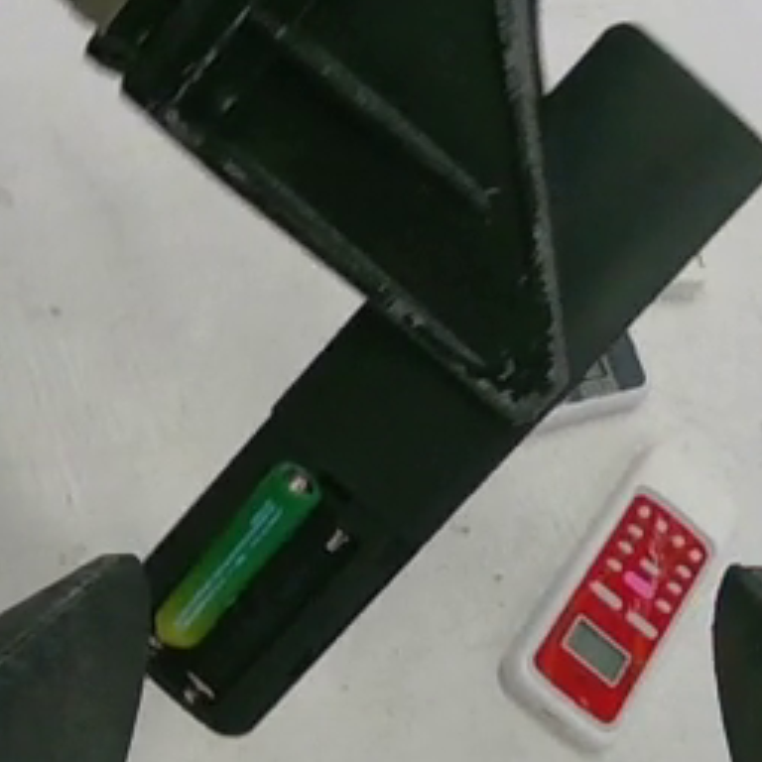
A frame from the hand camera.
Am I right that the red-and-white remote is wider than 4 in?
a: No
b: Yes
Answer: a: No
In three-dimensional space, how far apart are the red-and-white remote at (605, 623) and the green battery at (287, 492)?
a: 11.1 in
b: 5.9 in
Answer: a: 11.1 in
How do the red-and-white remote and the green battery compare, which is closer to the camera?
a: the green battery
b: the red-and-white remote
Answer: a: the green battery
